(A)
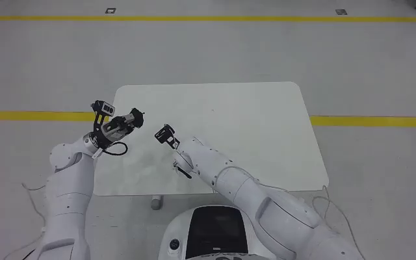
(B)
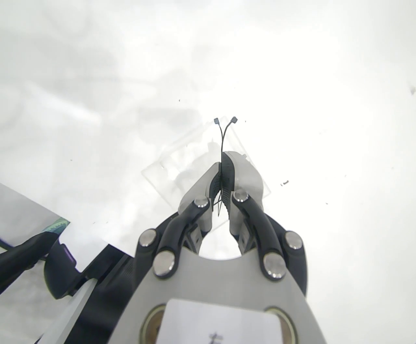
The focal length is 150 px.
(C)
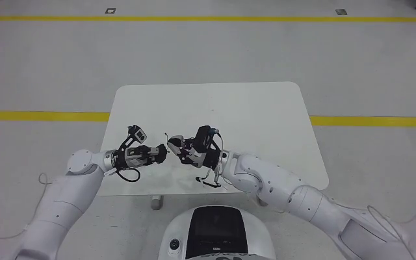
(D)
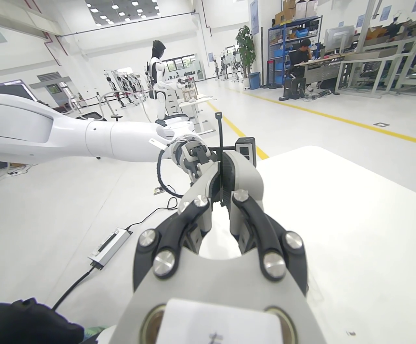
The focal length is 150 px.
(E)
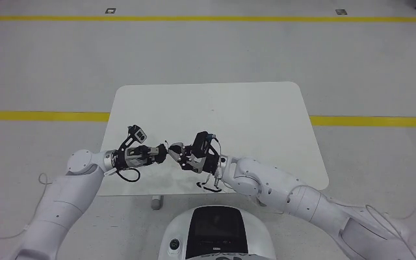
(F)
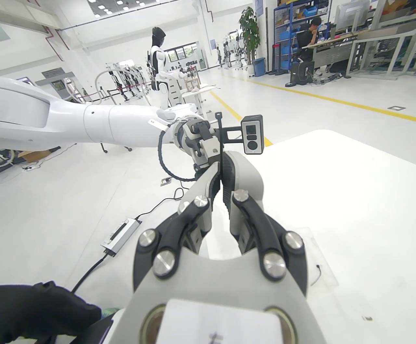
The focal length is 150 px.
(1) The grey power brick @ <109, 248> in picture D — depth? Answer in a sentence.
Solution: In camera coordinates, the grey power brick @ <109, 248> in picture D has a depth of 107.7 cm.
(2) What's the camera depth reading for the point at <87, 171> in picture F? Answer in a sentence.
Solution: Along the camera's viewing axis, the point at <87, 171> in picture F is 226.9 cm out.
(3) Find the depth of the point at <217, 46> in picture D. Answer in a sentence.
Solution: The camera sees the point at <217, 46> in picture D at a depth of 571.7 cm.
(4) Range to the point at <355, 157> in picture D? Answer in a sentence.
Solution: Looking through the camera, the point at <355, 157> in picture D is about 151.6 cm away.
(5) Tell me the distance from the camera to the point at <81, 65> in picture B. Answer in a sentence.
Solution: The point at <81, 65> in picture B is at a depth of 14.0 cm.
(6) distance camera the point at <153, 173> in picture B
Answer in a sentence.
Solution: From where the picture was taken, the point at <153, 173> in picture B is about 17.0 cm away.
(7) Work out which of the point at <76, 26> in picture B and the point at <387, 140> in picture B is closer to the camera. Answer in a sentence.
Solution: Between the point at <387, 140> in picture B and the point at <76, 26> in picture B, the nearer to the camera turns out to be the point at <76, 26> in picture B.
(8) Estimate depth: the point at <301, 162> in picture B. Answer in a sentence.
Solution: Measured from the camera, the point at <301, 162> in picture B is 19.1 cm away.
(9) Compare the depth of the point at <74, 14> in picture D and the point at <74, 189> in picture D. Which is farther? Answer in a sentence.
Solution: Of the point at <74, 14> in picture D and the point at <74, 189> in picture D, the one with the larger depth is the point at <74, 14> in picture D.
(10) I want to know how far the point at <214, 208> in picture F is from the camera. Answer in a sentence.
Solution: The estimated depth of the point at <214, 208> in picture F from the camera is 41.2 cm.
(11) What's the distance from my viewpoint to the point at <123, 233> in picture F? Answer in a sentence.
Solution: The z-distance from the camera to the point at <123, 233> in picture F is 113.7 cm.
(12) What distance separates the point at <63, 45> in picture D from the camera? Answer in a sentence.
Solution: From the lens, the point at <63, 45> in picture D is about 475.8 cm away.
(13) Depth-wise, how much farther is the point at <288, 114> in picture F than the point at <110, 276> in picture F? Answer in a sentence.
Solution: Measured from the camera, the point at <288, 114> in picture F sits behind the point at <110, 276> in picture F by 136.4 cm.
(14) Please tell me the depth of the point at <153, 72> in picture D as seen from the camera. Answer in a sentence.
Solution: From the lens, the point at <153, 72> in picture D is about 231.2 cm away.
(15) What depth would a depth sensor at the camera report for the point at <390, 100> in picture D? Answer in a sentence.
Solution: The image puts the point at <390, 100> in picture D at a depth of 255.0 cm.
